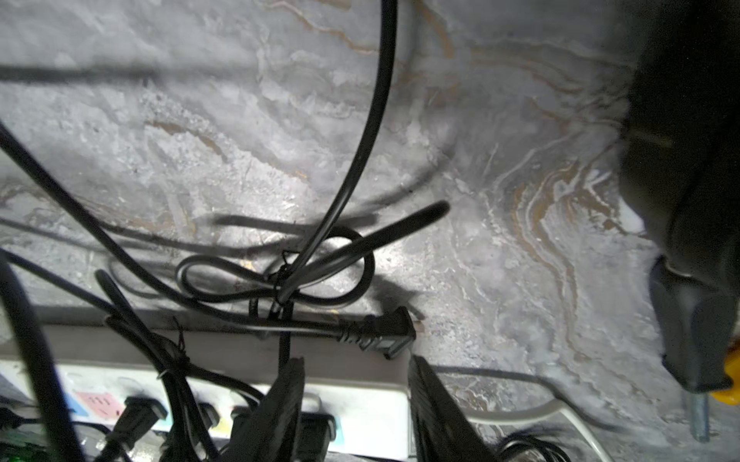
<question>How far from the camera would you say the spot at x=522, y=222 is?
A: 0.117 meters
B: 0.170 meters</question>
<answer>A</answer>
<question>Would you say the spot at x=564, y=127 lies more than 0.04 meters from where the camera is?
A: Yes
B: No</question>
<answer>A</answer>
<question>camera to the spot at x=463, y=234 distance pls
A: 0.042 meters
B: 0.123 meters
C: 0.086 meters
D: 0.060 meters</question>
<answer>B</answer>
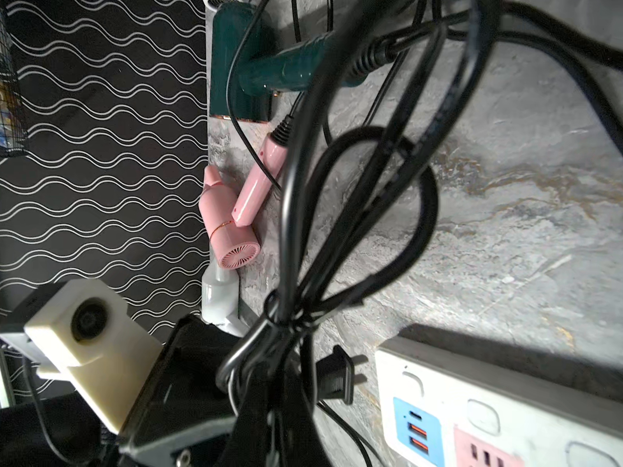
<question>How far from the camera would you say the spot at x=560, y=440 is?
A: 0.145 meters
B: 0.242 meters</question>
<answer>A</answer>
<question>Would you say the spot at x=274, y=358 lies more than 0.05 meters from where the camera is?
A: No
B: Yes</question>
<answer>B</answer>
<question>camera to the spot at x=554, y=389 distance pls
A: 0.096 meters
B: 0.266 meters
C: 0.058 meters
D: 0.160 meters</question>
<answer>D</answer>
